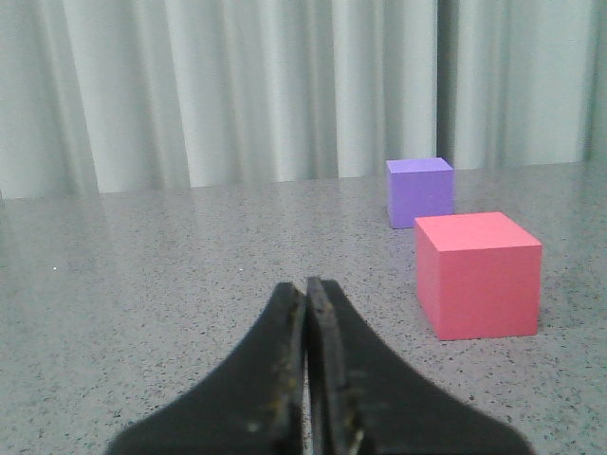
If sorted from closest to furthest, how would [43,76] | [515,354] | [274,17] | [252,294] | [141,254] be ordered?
[515,354] → [252,294] → [141,254] → [274,17] → [43,76]

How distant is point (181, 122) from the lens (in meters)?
0.714

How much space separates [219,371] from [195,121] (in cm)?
65.8

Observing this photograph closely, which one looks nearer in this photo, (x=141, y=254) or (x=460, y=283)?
(x=460, y=283)

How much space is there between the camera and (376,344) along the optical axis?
0.279ft

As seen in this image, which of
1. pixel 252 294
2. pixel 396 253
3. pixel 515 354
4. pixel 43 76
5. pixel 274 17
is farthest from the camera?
pixel 43 76

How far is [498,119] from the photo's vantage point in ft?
2.341

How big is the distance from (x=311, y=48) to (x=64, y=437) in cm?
58.9

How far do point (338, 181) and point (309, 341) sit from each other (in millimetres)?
591

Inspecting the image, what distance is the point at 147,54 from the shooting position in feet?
2.283

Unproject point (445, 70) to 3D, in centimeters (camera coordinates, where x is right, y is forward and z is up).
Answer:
(20.7, 68.6, 19.9)

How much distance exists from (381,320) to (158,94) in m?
0.543

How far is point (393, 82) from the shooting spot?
0.691 meters

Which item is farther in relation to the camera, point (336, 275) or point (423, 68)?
point (423, 68)

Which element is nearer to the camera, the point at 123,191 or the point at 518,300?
the point at 518,300

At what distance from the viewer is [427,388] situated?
7.0cm

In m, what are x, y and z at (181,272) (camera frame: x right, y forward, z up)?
(-0.110, 0.419, -0.060)

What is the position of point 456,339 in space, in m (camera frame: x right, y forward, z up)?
(0.094, 0.290, -0.083)

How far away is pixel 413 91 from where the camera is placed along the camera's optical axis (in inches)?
26.81

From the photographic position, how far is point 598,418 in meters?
0.221

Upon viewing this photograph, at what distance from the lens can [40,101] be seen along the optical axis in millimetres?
711

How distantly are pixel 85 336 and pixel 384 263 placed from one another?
0.238 meters

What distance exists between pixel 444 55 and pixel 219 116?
34.4cm
